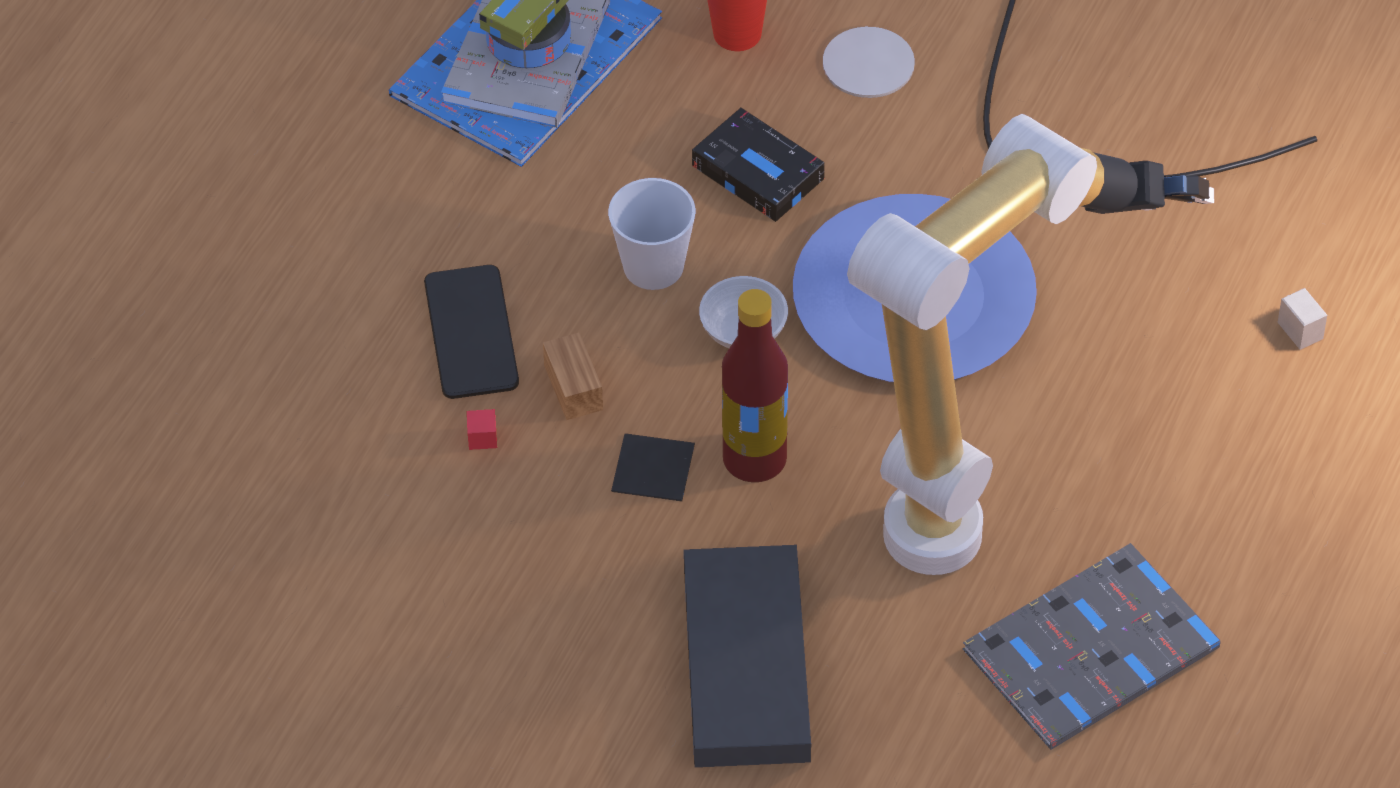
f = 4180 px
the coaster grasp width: 0.1 metres
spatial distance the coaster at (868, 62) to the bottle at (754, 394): 0.5 metres
